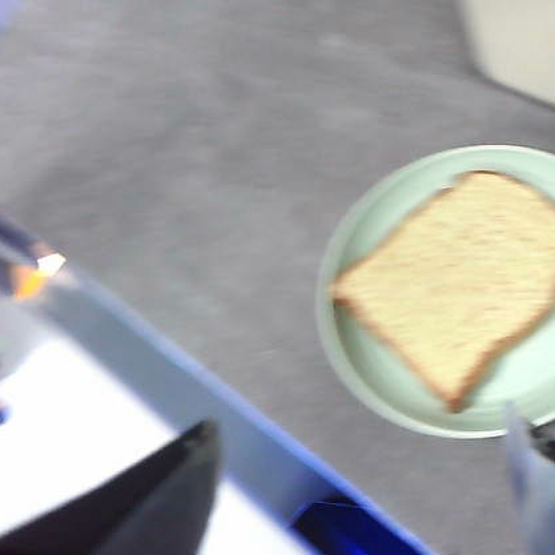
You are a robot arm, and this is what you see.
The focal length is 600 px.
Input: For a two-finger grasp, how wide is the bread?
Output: about 13.4 cm
